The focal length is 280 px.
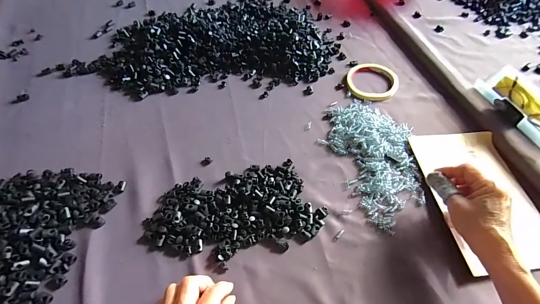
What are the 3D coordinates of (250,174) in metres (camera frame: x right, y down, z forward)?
(-0.028, 0.033, 0.409)

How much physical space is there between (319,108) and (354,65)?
140 mm

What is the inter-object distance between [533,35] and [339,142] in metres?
0.559

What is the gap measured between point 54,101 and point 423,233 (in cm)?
61.5

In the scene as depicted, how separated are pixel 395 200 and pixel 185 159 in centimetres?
31.2

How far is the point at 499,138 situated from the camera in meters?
0.461

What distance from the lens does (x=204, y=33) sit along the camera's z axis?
20.89 inches

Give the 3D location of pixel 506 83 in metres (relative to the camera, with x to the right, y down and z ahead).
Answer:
(0.415, -0.121, 0.496)

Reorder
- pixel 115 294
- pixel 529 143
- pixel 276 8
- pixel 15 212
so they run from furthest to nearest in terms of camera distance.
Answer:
pixel 276 8 > pixel 529 143 > pixel 15 212 > pixel 115 294

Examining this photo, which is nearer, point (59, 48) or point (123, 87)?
point (123, 87)

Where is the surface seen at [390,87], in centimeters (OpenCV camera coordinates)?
(22.5, -12.0, 52.7)

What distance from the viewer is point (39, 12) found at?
2.056 ft

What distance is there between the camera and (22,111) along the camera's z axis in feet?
1.544

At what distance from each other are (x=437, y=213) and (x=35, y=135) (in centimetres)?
61.5

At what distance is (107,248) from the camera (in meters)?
0.348

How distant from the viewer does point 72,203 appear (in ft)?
1.218

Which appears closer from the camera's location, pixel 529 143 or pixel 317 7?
pixel 529 143

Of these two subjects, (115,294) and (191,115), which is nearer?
(115,294)

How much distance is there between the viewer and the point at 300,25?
554 millimetres

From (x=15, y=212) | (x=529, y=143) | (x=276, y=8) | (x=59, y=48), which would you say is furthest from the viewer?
(x=276, y=8)

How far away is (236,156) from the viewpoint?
17.06 inches

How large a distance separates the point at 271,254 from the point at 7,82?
21.69 inches

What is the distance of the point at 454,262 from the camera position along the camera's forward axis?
14.19 inches
